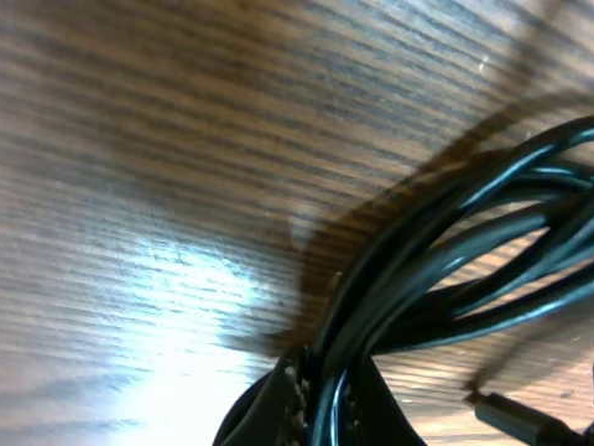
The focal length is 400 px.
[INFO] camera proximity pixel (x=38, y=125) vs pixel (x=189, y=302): Pixel (x=38, y=125).
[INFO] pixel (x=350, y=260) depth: 10 cm.
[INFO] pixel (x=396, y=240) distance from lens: 9 cm.
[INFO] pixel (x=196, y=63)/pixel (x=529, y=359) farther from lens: Pixel (x=529, y=359).
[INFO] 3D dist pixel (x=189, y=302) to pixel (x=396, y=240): 5 cm.
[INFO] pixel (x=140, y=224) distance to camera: 9 cm.
